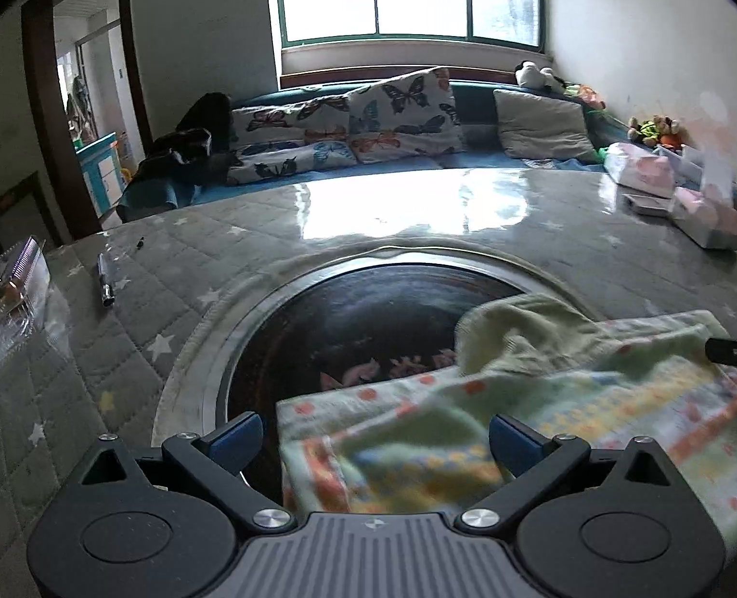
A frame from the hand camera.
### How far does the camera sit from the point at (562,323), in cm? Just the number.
21.3

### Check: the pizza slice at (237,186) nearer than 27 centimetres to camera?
Not in view.

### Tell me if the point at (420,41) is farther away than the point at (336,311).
Yes.

